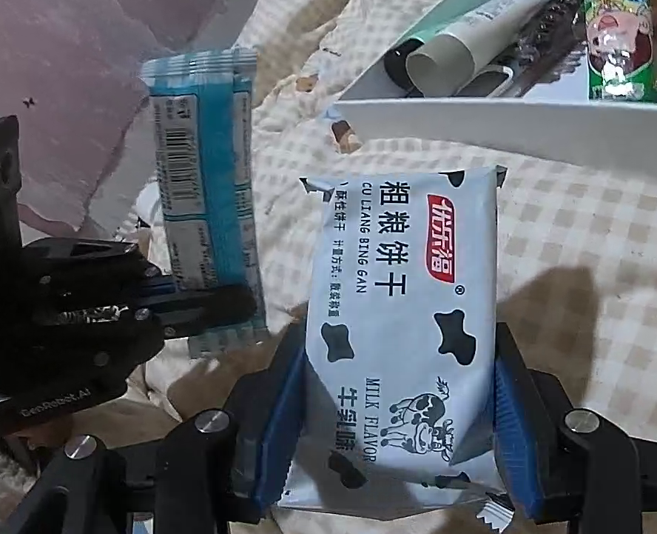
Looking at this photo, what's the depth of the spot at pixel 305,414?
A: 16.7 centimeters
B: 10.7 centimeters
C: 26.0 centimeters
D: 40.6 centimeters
B

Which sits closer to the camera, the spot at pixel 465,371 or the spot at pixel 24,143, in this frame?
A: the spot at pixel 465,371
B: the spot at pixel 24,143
A

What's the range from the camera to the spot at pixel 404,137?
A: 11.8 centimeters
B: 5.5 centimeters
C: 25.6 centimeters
C

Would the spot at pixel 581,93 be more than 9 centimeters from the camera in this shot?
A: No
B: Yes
B

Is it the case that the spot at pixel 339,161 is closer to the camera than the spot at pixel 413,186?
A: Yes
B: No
B

